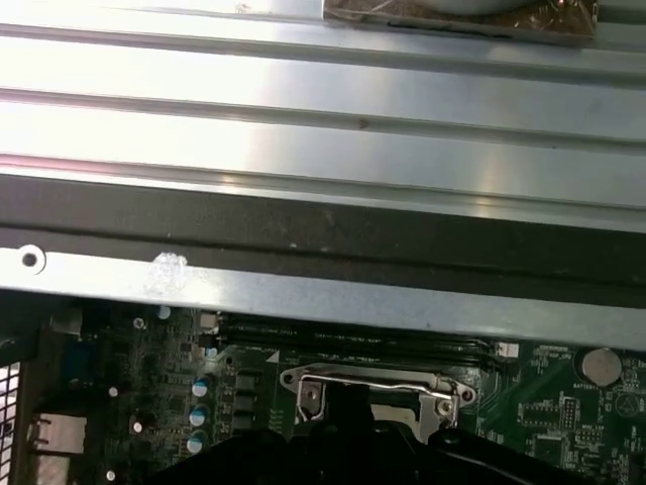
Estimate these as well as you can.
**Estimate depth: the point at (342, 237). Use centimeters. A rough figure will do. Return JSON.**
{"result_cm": 6}

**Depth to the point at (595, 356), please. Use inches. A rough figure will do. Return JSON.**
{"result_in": 8}

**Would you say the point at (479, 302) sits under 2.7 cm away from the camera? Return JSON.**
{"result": false}

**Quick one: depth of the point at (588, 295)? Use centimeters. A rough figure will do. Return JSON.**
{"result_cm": 6}

